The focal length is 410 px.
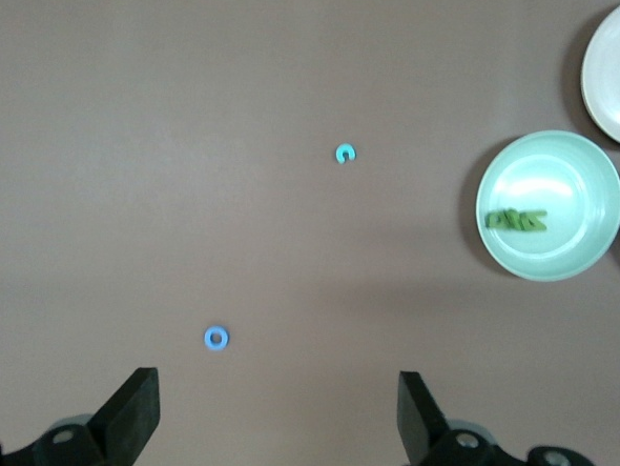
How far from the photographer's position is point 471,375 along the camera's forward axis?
23.14 inches

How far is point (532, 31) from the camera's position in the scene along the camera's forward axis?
54.8cm

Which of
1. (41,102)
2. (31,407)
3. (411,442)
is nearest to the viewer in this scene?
(411,442)

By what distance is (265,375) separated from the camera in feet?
1.903

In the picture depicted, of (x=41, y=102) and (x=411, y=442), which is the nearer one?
(x=411, y=442)

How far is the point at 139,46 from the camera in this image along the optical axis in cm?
53.6

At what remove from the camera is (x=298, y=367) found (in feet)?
1.903

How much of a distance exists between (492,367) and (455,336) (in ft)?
0.241

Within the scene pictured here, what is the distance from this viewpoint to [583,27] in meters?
0.550

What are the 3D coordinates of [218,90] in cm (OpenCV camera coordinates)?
(-12.3, -19.0, 54.4)

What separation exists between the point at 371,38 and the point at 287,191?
233 mm

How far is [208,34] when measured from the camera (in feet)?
1.762

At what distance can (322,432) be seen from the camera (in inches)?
23.20

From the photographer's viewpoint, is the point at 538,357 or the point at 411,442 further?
the point at 538,357

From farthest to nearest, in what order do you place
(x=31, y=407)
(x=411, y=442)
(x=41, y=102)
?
(x=31, y=407), (x=41, y=102), (x=411, y=442)

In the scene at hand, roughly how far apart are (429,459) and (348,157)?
19.06 inches

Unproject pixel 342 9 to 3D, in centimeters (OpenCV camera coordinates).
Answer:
(4.2, -29.5, 53.9)

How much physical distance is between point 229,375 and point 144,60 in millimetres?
447

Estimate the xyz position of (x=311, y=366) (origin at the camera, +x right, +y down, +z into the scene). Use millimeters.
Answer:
(2, 191, 581)

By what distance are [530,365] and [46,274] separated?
0.701 meters

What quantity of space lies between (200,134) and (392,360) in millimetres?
415

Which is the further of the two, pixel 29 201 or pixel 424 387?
pixel 29 201

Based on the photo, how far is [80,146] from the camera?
0.545 metres
